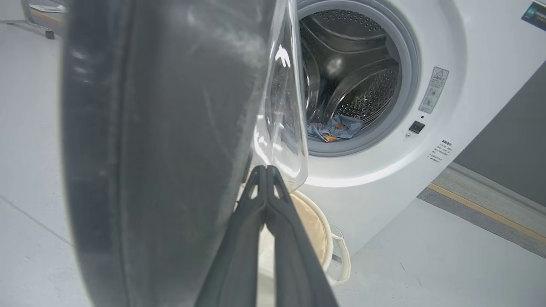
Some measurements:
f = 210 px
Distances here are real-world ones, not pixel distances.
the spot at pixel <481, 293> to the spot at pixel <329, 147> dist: 89.7 cm
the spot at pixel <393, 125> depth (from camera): 43.5 cm
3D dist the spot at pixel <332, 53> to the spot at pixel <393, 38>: 37.4 cm
